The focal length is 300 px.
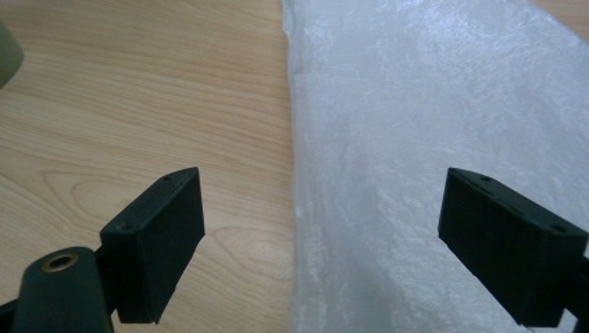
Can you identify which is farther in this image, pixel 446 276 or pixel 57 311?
pixel 446 276

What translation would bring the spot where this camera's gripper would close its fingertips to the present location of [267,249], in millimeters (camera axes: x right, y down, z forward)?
(-22, 32, 36)

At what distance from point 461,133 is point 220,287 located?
0.537 feet

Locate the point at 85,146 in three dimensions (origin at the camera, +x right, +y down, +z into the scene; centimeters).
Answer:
(-14.1, -1.4, 20.3)

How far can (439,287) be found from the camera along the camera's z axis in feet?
0.436

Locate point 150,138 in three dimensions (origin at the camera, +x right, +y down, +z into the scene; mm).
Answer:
(-96, -20, 203)

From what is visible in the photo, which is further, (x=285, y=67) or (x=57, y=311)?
(x=285, y=67)

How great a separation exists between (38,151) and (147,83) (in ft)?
0.291

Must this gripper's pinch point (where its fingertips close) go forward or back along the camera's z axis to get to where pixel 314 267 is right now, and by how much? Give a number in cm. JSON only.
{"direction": "forward", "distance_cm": 2.9}

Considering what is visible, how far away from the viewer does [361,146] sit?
0.184m

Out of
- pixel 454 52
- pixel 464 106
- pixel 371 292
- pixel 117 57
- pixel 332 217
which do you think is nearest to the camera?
pixel 371 292

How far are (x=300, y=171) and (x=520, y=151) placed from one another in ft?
0.419

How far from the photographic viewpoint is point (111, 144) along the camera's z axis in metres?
0.201

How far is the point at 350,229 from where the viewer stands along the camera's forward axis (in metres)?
0.151

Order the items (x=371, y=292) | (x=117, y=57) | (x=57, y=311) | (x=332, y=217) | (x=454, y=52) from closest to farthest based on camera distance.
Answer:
(x=57, y=311), (x=371, y=292), (x=332, y=217), (x=454, y=52), (x=117, y=57)

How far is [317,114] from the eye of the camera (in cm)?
20.4

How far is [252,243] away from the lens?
150mm

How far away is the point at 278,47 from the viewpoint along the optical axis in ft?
0.850

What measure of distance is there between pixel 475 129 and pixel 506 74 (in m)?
0.067

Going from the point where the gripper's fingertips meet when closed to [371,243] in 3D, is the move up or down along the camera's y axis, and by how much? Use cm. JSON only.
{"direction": "down", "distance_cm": 2.9}

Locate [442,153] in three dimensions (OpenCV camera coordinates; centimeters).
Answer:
(8.8, -0.8, 17.7)

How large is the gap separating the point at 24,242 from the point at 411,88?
0.253m

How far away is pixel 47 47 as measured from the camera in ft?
0.961

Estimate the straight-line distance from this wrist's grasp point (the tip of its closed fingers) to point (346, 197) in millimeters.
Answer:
55

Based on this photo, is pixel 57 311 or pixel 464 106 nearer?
pixel 57 311

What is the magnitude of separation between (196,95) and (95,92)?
0.286 feet

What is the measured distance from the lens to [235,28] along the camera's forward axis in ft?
0.940
